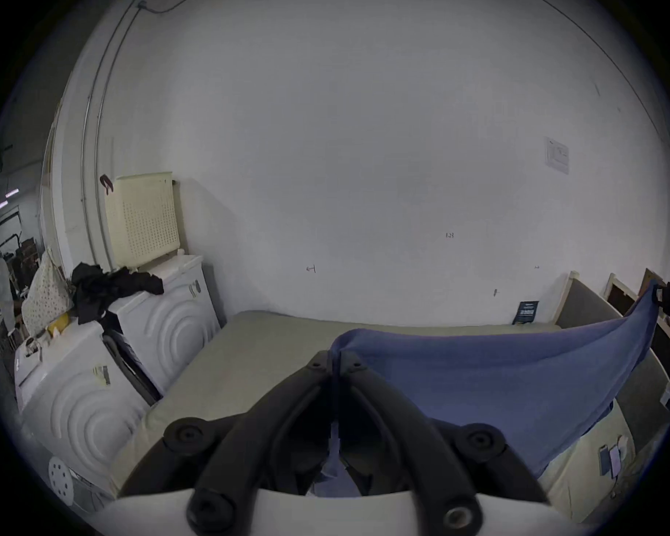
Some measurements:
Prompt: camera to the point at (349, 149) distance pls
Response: 30.3in

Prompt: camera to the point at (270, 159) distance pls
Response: 32.9in

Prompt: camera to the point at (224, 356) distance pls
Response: 29.8in

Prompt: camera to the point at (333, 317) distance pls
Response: 42.3in

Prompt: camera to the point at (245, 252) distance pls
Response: 40.8in

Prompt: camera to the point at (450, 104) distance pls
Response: 23.9in

